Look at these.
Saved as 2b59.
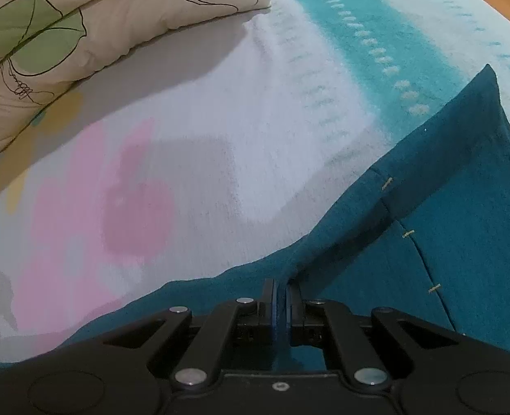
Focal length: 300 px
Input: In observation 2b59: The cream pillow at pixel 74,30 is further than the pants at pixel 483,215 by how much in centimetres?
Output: 14.5 cm
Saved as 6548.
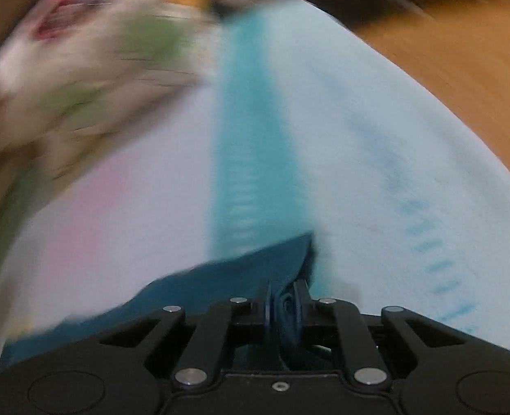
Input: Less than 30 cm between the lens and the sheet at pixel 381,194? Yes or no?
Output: Yes
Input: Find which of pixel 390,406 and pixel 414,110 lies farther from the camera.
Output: Pixel 414,110
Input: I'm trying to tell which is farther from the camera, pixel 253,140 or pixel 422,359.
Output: Pixel 253,140
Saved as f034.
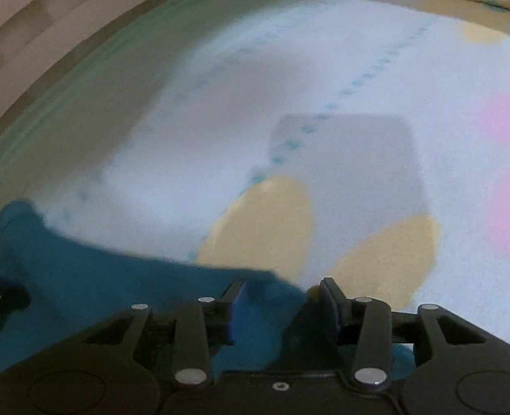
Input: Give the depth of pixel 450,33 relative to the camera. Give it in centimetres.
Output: 23.3 cm
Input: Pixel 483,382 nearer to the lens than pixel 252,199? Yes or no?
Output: Yes
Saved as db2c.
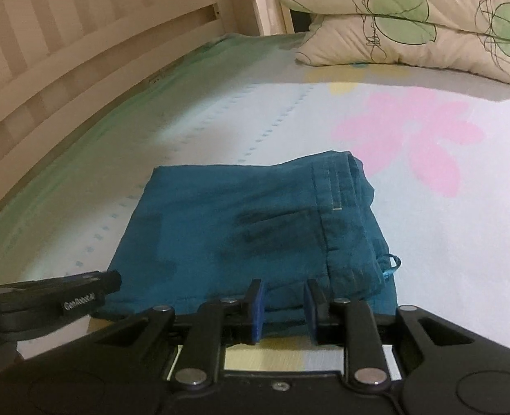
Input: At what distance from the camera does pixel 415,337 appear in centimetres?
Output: 6.7 cm
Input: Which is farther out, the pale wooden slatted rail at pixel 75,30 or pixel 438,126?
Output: The pale wooden slatted rail at pixel 75,30
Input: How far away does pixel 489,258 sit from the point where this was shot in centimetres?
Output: 20.4 cm
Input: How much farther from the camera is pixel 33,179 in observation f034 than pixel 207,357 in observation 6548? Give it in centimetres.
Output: 19.9 cm
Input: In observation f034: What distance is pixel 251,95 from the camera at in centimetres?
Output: 23.3 cm
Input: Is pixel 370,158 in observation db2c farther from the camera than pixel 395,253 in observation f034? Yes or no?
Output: Yes
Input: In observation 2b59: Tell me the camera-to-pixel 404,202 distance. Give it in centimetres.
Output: 15.6 cm
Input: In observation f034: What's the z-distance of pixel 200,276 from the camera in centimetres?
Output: 15.6 cm
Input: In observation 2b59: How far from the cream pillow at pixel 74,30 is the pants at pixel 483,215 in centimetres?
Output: 45.3 cm
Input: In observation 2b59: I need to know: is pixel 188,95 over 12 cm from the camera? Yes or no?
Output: Yes
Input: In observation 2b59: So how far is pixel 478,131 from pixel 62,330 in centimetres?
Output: 34.3 cm
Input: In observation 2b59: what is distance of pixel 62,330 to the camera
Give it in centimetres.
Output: 20.4 cm
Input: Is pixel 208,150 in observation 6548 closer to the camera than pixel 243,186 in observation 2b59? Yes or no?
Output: No
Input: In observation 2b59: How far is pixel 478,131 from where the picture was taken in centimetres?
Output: 15.4 cm
